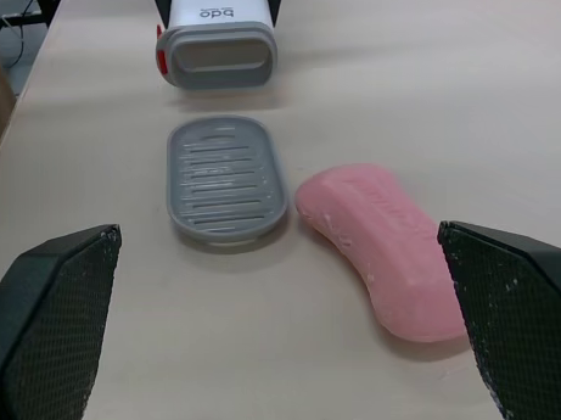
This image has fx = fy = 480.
1. Pulled directly away from the camera, would the pink soap bar seen at x=354, y=203 lead the way ahead of the lid seen at x=230, y=55?
No.
2. With a barrier placed midway between the lid seen at x=230, y=55 and the pink soap bar seen at x=354, y=203, which side of it in the image, right or left, would the arm reach to grab the pink soap bar seen at x=354, y=203?
Right.
3. Which direction, right or left in the image, do you nudge the lid seen at x=230, y=55 to move it nearer the pink soap bar seen at x=354, y=203?
Right.
4. Using screen coordinates where y increases downward, is the dy needed to move a cursor from the pink soap bar seen at x=354, y=203 to the lid seen at x=230, y=55 positive or negative?
Negative.
5. With a depth crop keeping only points closer than some threshold, which of the lid seen at x=230, y=55 or the pink soap bar seen at x=354, y=203 could be kept while the other is removed?
The pink soap bar.
